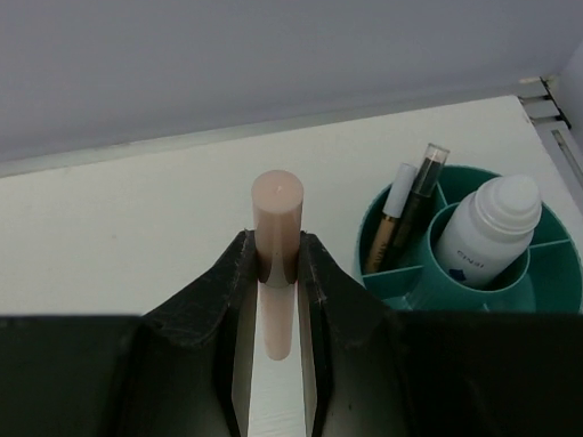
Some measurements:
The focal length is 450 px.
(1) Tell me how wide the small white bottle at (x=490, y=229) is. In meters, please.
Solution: About 0.041 m
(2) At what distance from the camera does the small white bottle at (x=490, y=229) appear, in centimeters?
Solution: About 24.1 cm
